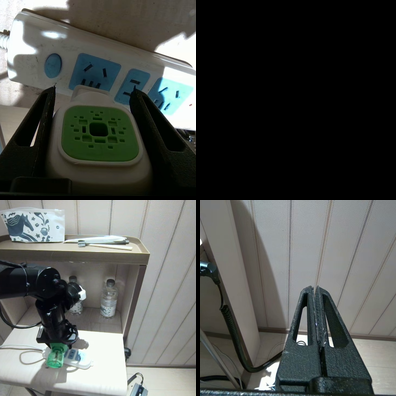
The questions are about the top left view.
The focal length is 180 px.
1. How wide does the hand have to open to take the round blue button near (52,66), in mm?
15 mm.
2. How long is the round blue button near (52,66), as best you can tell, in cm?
2.1 cm.
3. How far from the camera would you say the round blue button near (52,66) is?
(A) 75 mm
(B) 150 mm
(B) 150 mm
